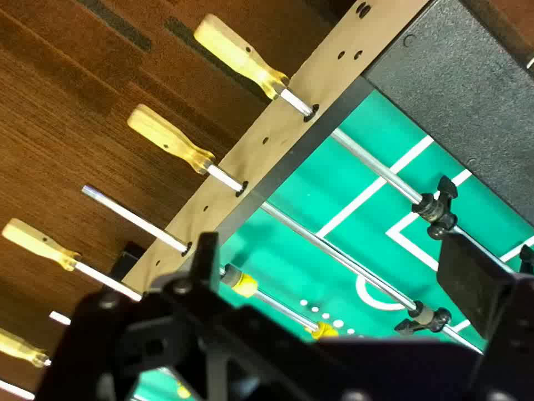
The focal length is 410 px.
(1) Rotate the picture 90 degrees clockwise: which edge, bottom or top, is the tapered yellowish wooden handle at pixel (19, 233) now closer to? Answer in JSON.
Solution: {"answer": "top"}
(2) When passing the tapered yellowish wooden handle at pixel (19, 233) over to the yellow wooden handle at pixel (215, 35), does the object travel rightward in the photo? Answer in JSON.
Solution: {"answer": "yes"}
